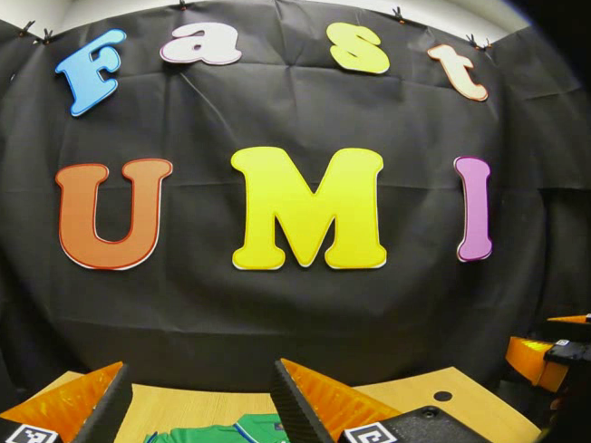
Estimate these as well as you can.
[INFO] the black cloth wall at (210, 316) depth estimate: 0.553 metres.
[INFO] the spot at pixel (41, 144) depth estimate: 0.510 metres.
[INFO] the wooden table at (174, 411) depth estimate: 0.414 metres.
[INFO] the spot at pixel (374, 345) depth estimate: 0.614 metres.
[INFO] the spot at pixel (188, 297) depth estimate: 0.549 metres.
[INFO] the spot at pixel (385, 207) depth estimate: 0.643 metres.
